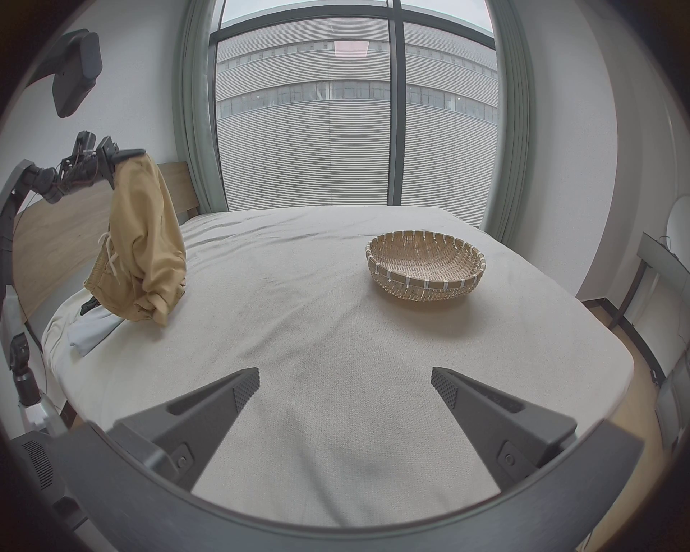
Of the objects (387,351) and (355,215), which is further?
(355,215)

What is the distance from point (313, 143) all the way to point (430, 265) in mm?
1278

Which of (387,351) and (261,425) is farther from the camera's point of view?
(387,351)

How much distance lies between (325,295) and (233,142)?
5.173 feet

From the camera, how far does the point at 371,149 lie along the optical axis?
121.2 cm

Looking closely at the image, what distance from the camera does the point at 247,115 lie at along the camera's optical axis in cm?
103.8

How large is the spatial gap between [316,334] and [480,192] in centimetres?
167.6

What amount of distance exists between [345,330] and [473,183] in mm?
1592

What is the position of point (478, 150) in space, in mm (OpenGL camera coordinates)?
(1026, 973, -1057)

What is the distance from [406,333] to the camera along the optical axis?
298 millimetres

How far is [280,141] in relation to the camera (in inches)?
46.00

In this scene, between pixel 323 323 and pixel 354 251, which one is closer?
pixel 323 323

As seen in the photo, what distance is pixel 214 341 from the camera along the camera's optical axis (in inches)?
11.21

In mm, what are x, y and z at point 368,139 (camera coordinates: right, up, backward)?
(176, 1011, -1178)

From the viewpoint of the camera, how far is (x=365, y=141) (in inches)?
46.51

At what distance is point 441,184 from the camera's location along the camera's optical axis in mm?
1235

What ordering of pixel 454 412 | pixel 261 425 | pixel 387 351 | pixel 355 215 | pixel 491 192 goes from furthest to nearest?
pixel 491 192
pixel 355 215
pixel 387 351
pixel 261 425
pixel 454 412

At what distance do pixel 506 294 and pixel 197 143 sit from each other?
189.1 centimetres

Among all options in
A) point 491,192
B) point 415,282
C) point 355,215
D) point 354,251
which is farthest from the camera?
point 491,192

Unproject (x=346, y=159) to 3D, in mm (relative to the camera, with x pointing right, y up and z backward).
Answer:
(18, 884, -1252)

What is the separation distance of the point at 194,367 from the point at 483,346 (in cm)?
48.2

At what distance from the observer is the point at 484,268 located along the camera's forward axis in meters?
0.306

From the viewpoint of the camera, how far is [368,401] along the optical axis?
204 millimetres
